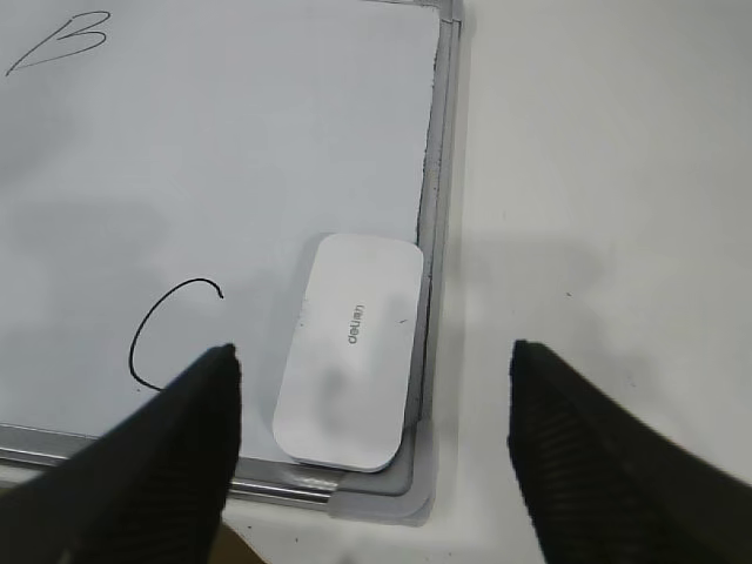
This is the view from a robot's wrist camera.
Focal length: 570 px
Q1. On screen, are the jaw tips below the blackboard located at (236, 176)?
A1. Yes.

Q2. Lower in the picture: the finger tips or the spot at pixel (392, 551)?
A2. In the picture, the spot at pixel (392, 551) appears lower than the finger tips.

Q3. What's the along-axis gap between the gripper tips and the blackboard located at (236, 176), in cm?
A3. 29.0 centimeters forward.

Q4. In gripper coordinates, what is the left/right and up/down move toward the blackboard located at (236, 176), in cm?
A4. It's 8.9 centimeters left and 3.9 centimeters down in the gripper's frame.

